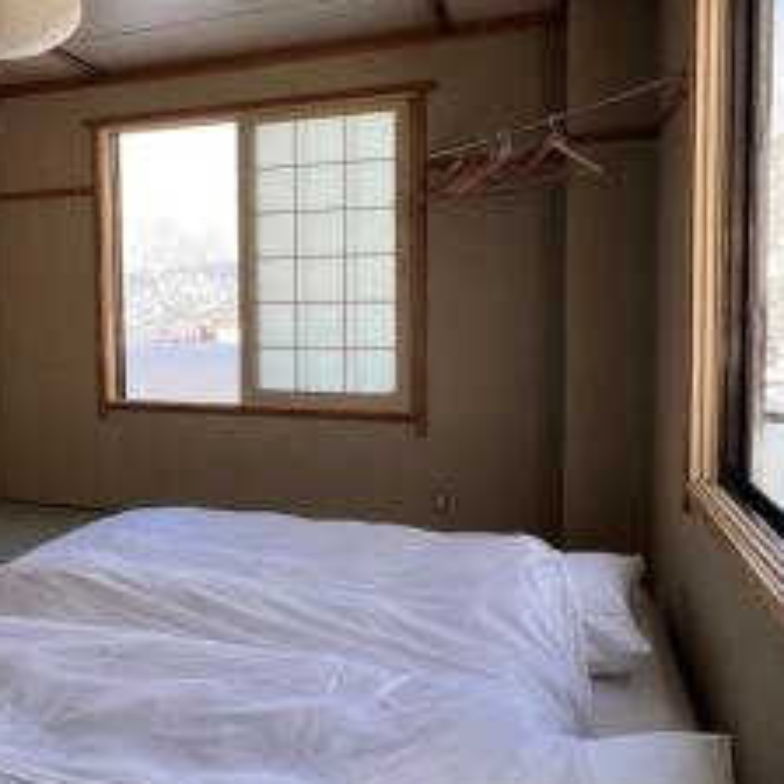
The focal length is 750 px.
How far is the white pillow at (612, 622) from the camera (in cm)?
181.7
